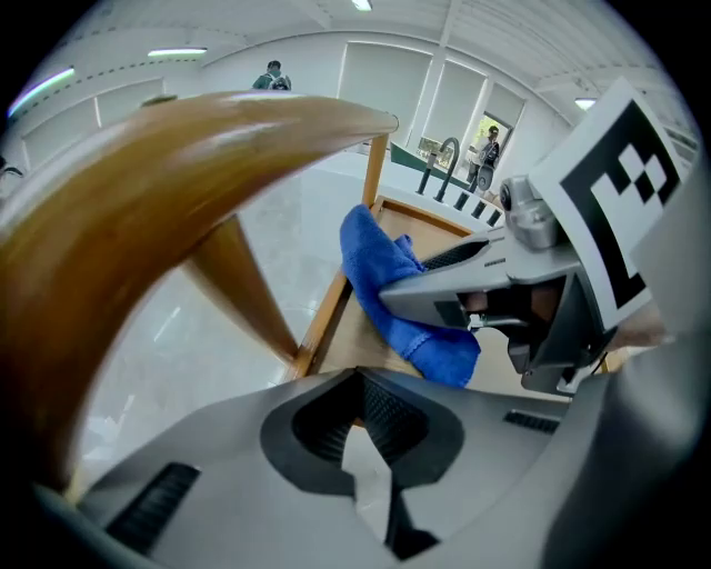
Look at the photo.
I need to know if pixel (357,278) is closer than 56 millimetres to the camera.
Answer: no
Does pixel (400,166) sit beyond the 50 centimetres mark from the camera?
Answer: yes
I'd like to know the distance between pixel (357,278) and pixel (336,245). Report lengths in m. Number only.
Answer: 0.907
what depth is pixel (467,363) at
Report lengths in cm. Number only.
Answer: 10.4
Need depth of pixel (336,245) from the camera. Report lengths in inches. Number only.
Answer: 39.3
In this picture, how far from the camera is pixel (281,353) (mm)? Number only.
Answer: 90
